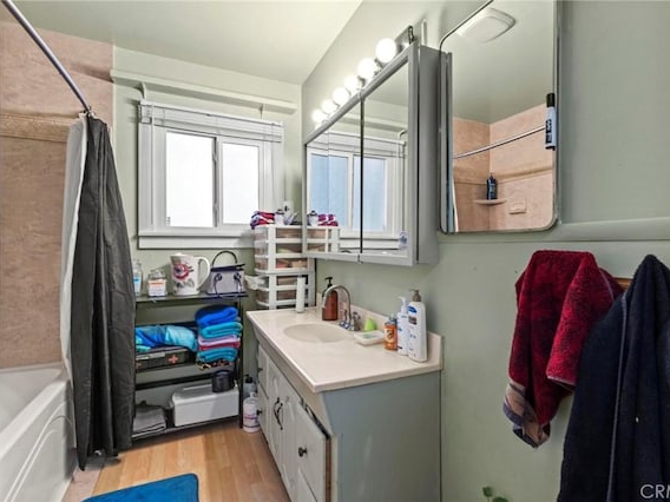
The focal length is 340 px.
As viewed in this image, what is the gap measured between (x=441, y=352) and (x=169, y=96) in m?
2.41

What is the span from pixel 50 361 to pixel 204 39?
222 cm

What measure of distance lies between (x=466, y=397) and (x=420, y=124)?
968 mm

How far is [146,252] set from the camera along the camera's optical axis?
7.62 ft

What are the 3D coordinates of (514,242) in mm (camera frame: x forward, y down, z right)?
(943, -25, 512)

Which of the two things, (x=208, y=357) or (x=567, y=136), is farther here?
(x=208, y=357)

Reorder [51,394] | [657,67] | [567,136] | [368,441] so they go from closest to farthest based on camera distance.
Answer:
[657,67] → [567,136] → [368,441] → [51,394]

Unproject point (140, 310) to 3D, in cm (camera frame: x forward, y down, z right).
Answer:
(229, 40, -129)

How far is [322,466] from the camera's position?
1114mm

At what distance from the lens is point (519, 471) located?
0.94 meters

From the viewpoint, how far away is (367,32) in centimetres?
175

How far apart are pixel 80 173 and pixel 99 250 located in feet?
1.32

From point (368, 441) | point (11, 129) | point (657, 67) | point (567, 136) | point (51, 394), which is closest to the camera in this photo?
point (657, 67)

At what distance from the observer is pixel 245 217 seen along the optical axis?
8.44 feet

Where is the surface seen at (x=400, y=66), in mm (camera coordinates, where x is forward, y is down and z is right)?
(1307, -720, 257)

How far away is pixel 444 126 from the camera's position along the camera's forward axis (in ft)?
3.96

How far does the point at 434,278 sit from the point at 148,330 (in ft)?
5.97

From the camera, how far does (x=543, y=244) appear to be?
2.84 feet

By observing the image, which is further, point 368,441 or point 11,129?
point 11,129

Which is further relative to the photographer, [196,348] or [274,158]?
[274,158]

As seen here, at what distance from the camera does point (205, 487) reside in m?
1.71

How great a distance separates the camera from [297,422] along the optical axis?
1.34 m

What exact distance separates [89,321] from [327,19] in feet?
6.85
